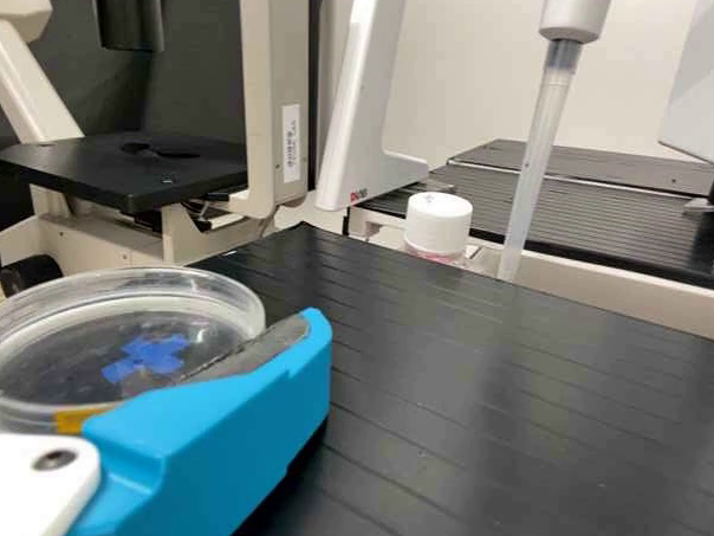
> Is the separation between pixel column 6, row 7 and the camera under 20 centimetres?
no
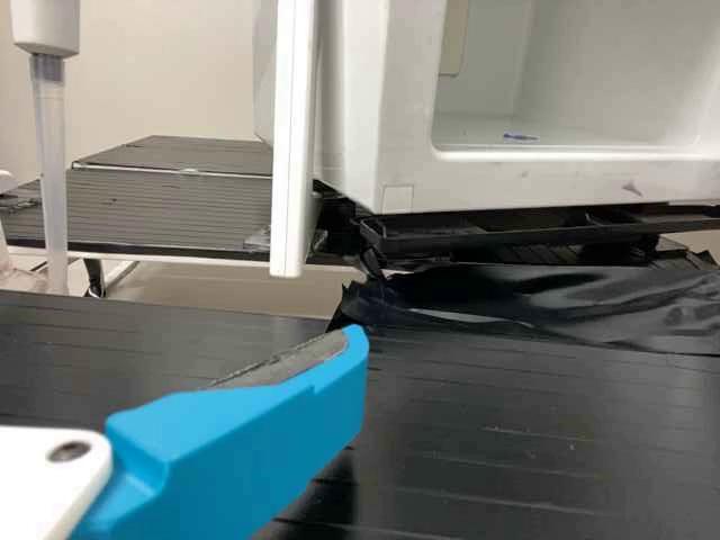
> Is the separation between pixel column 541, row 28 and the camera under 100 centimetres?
yes
